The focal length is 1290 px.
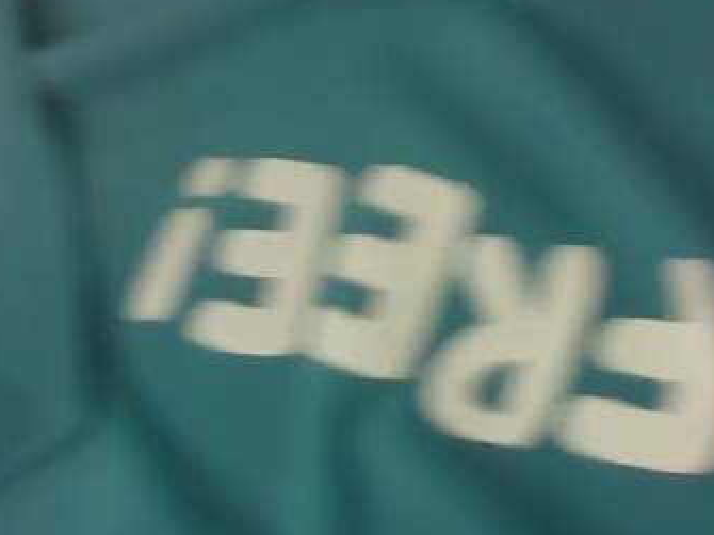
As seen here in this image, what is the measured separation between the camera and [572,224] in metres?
0.300

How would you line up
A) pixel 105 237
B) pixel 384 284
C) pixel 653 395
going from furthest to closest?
pixel 105 237 > pixel 384 284 > pixel 653 395

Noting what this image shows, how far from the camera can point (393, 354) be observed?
1.026 ft

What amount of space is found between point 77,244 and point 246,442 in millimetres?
96

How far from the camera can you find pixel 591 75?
312mm

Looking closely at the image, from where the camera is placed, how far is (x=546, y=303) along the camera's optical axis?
297 millimetres

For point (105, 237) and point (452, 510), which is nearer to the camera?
point (452, 510)

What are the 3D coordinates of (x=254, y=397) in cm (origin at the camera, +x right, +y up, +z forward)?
(-2.6, -3.4, 33.0)

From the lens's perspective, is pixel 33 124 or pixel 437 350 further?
pixel 33 124

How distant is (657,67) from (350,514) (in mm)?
126

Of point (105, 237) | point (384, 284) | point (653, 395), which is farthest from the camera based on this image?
point (105, 237)

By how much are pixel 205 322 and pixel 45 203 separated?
0.080 meters

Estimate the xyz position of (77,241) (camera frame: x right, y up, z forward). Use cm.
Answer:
(-8.3, 0.8, 38.6)

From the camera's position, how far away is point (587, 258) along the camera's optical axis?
29.5 cm

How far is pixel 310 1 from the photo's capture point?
1.205 feet

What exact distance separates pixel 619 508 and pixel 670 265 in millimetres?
54

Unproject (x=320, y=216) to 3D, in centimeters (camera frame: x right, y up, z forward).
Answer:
(-1.0, 1.3, 34.1)

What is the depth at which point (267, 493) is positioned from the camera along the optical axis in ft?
1.038

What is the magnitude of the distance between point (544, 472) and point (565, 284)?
0.044 meters

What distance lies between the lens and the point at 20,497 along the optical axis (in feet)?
1.186

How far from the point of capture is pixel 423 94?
337mm

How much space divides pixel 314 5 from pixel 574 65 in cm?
8.5
